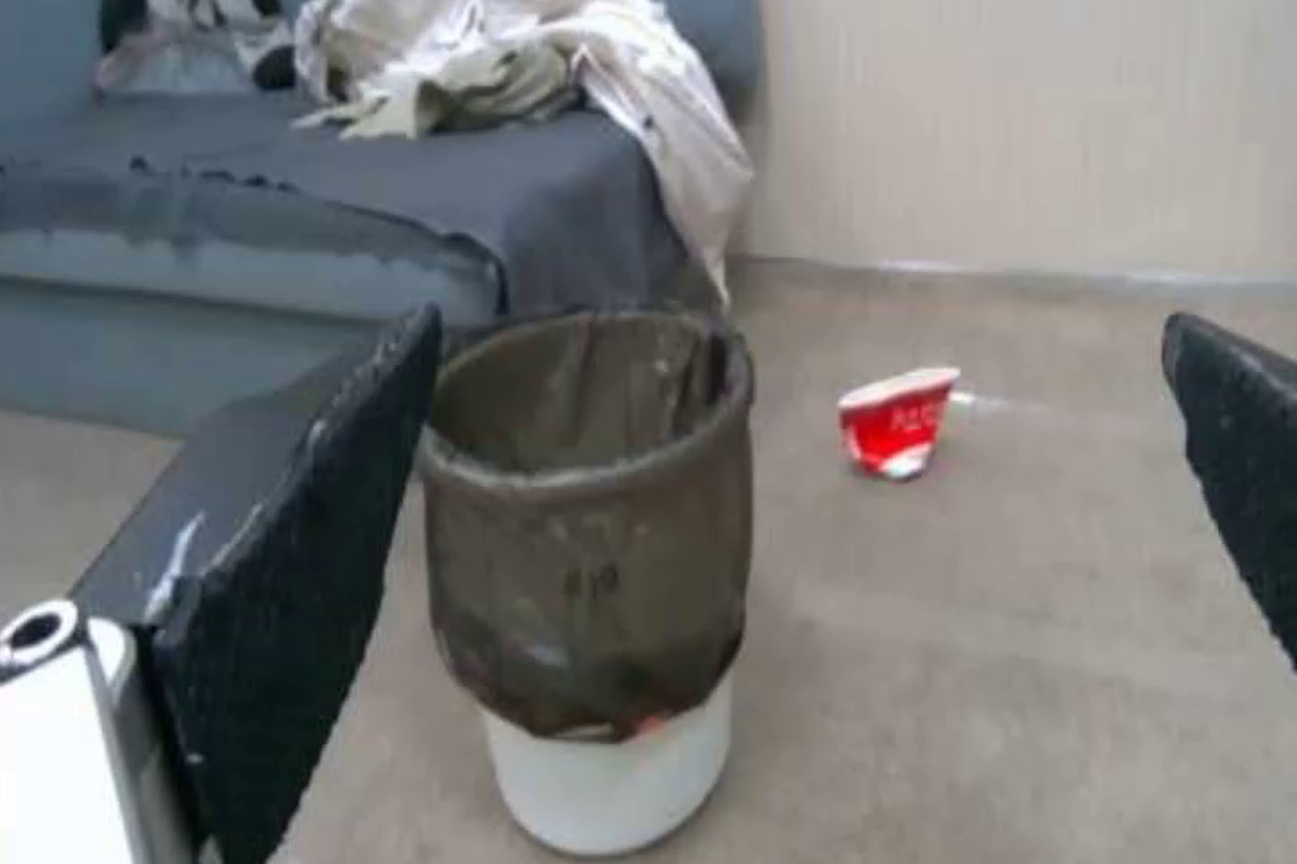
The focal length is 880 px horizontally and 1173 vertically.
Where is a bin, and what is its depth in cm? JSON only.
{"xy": [593, 562], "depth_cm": 55.1}
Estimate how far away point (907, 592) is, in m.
0.857
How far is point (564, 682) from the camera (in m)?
0.565
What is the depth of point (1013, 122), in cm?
146.7
